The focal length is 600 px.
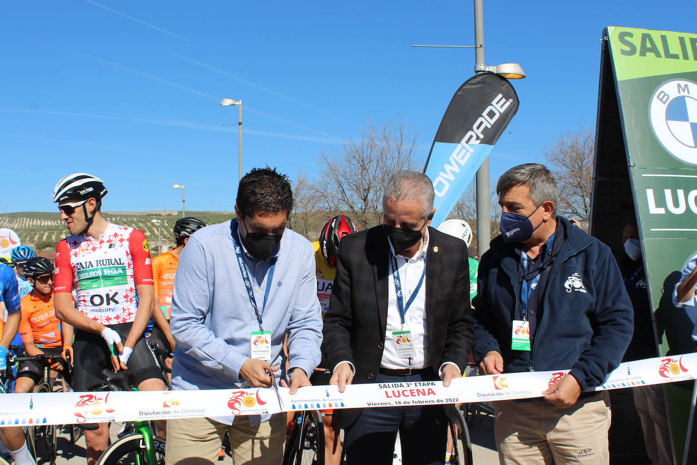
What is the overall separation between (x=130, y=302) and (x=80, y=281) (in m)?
0.37

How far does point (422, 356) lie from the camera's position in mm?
3117

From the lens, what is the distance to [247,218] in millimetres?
2852

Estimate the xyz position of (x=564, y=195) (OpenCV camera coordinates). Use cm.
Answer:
(918, -159, 2571)

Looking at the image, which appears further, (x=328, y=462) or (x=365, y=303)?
(x=328, y=462)

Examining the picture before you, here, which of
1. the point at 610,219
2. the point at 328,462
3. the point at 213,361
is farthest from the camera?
the point at 610,219

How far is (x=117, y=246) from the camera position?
4257 mm

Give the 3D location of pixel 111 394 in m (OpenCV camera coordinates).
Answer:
(-1.17, 0.80, 2.95)

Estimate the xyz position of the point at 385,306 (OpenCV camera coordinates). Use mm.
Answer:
(186, 377, 3044)

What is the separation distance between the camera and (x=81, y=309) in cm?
422

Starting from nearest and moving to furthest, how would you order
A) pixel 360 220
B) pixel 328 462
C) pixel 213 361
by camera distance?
pixel 213 361, pixel 328 462, pixel 360 220

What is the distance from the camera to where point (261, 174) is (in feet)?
9.38

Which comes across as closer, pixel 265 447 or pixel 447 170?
pixel 265 447

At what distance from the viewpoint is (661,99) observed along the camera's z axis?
17.1 ft

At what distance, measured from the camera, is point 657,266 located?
16.3 feet

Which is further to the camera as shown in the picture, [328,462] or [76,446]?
[76,446]

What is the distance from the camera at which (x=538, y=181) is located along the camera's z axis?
3.09 meters

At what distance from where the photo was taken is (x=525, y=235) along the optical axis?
10.1 ft

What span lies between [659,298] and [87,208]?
446 cm

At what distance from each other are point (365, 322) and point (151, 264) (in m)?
2.01

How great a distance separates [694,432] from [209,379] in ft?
11.7

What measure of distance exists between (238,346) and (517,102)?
473 centimetres

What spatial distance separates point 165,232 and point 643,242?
7444 cm
